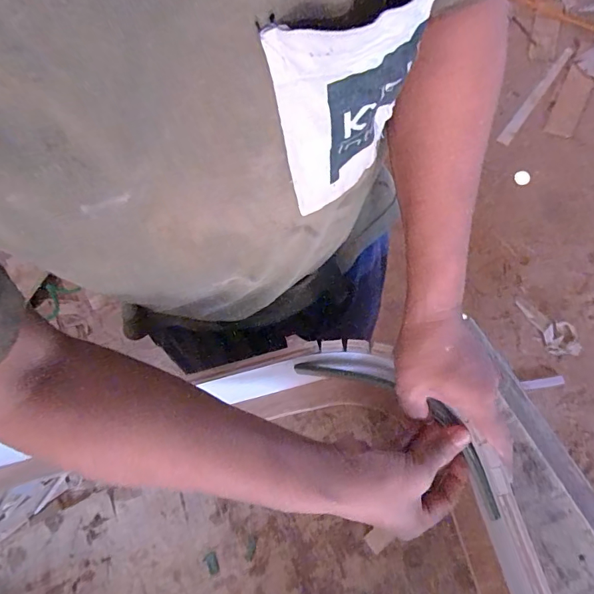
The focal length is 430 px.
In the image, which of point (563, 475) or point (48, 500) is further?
point (48, 500)

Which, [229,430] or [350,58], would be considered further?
[229,430]

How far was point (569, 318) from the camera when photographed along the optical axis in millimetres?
1264

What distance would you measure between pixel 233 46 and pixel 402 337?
9.72 inches

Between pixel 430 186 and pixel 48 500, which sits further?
pixel 48 500

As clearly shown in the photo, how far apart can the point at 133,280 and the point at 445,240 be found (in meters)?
0.235

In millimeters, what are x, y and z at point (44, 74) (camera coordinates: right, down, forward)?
(-90, -78, 172)

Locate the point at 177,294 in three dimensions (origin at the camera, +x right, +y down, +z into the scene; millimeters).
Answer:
(-91, 2, 345)

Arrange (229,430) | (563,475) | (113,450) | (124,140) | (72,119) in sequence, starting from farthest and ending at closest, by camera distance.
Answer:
(563,475) > (229,430) > (113,450) > (124,140) > (72,119)

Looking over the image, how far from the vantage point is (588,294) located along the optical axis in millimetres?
1286

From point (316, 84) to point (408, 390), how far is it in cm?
24.3

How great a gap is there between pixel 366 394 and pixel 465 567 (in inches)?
7.83

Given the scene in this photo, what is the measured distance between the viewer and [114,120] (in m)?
0.202

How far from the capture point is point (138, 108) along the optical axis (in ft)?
0.667

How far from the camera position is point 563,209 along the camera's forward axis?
144.4 cm

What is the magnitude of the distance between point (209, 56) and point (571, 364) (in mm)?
1345

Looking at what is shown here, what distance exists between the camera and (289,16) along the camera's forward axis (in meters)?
0.199

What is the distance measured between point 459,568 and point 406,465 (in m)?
0.156

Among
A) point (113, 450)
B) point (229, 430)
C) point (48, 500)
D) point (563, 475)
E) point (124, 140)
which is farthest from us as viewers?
point (48, 500)

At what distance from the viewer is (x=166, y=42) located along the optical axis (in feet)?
0.616

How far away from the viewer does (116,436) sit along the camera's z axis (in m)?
0.281

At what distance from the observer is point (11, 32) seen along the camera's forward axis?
158 mm

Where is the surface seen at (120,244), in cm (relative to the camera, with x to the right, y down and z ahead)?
(-10.2, -2.8, 26.6)
